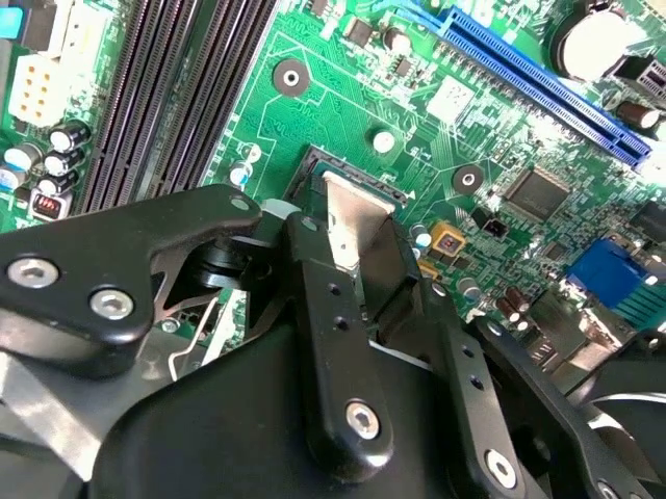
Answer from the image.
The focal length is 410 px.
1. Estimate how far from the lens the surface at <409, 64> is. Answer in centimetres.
13 cm
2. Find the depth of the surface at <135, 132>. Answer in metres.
0.14 m
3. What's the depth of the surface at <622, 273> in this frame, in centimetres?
16 cm
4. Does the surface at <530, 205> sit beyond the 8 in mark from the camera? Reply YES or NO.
NO
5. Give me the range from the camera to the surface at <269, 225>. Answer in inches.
5 in
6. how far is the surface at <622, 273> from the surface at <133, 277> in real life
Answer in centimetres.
17 cm
